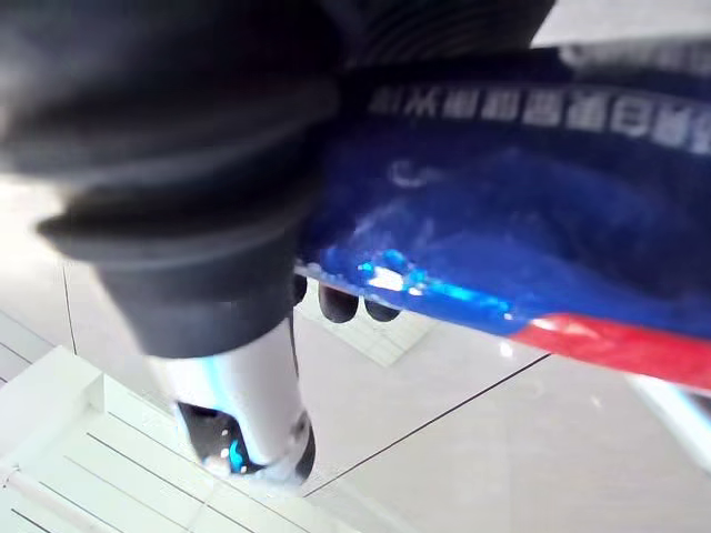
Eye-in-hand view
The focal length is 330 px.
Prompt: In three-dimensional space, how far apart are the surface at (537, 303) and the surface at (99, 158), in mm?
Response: Roughly 104 mm.

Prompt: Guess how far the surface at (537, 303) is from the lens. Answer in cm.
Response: Approximately 9.3 cm.

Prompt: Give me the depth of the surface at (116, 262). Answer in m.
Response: Somewhere near 0.068 m.

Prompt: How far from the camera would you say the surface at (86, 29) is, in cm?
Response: About 4.5 cm.

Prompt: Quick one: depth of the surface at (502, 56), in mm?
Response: It's about 93 mm away.

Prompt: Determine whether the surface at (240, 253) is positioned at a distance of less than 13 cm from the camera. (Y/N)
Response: Y.

